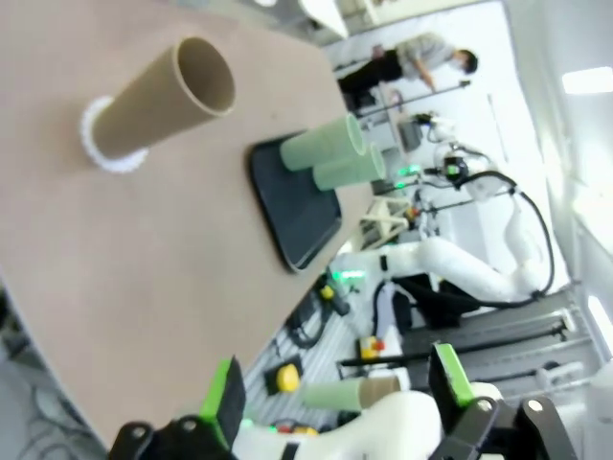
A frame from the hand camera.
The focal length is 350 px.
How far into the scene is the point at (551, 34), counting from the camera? About 243.9 cm.
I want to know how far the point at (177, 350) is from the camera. I'd estimate 39.0 cm.
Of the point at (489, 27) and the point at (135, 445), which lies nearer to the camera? The point at (135, 445) is the nearer one.
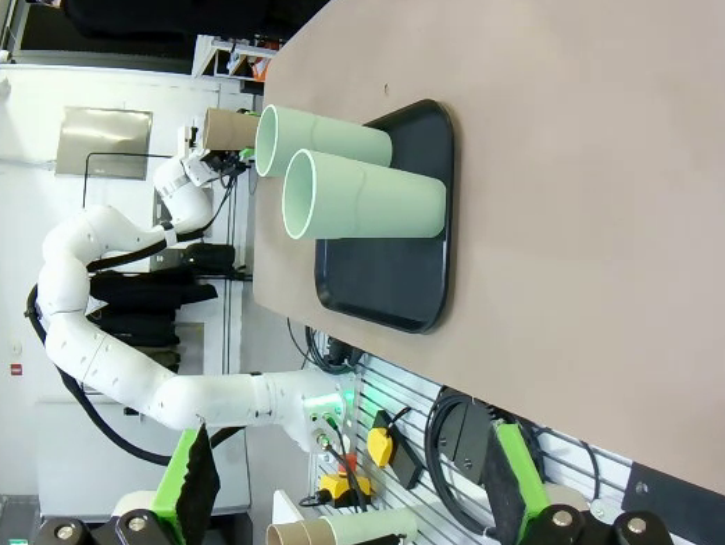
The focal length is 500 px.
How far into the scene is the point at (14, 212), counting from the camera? About 344.1 cm.
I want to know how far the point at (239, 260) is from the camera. I'd estimate 436.9 cm.
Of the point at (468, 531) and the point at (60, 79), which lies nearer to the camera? The point at (468, 531) is the nearer one.
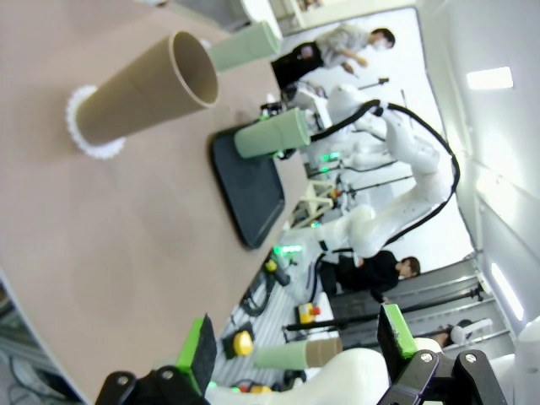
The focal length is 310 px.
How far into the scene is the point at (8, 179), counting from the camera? About 21.1 cm.
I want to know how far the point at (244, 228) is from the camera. I'd estimate 62.0 cm.
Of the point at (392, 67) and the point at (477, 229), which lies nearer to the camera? The point at (392, 67) is the nearer one.
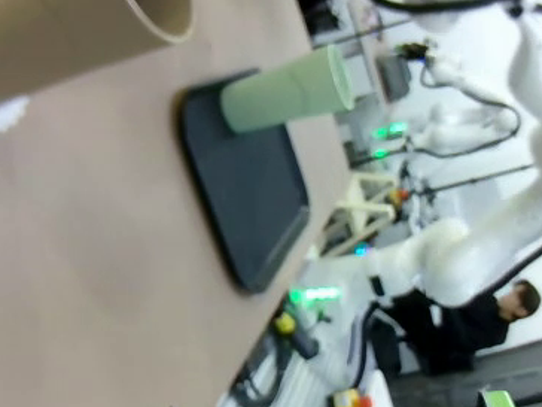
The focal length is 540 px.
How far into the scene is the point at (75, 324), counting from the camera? About 38.2 cm.
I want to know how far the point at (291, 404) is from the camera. I'd estimate 103.6 cm.
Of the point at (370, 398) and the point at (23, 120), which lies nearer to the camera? The point at (23, 120) is the nearer one.
